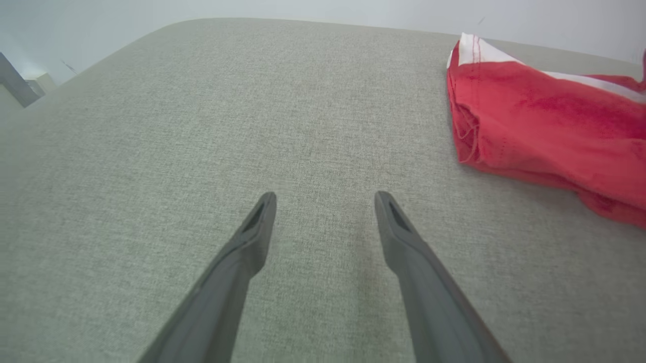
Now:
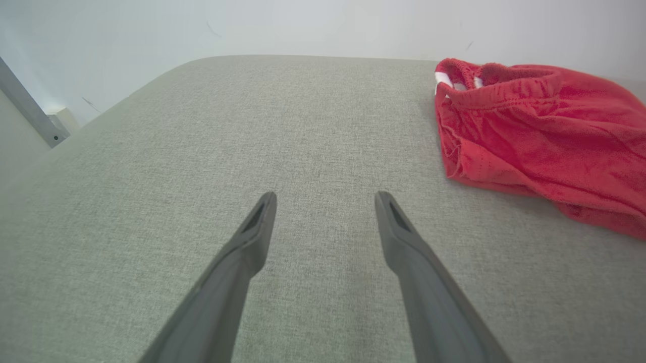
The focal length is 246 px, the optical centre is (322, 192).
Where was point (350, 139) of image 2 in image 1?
[348, 113]
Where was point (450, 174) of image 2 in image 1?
[463, 159]
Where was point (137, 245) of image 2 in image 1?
[94, 229]
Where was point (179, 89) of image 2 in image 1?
[158, 51]
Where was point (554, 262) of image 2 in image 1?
[577, 266]
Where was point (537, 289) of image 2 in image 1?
[556, 296]
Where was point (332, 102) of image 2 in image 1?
[331, 70]
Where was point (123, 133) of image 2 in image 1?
[91, 98]
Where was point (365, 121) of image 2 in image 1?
[366, 93]
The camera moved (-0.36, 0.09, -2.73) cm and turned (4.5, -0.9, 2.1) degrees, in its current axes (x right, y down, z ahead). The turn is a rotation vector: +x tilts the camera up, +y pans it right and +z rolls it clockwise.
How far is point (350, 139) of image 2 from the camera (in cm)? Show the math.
Match in image 1: (348, 113)
Lens distortion: small
Without the rotation = (348, 113) rotated by (-4.5, 0.9, -2.1) degrees = (349, 133)
Parallax in y = 133 - 139 = -6 px, too small to triangulate
Estimated depth: about 22.6 cm
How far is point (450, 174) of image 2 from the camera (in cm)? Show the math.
Match in image 1: (463, 159)
Lens distortion: small
Without the rotation = (463, 159) rotated by (-4.5, 0.9, -2.1) degrees = (466, 173)
Parallax in x = 466 - 450 = 16 px
Pixels from centre = 466 - 322 = 144 px
Depth = (focal length * move right - pixels from centre * move ahead) / parallax = (246 * (-0.36) - 144 * (-2.73)) / 16 = (-88.56 - (-393.12)) / 16 = 304.56 / 16 = 19.0 cm
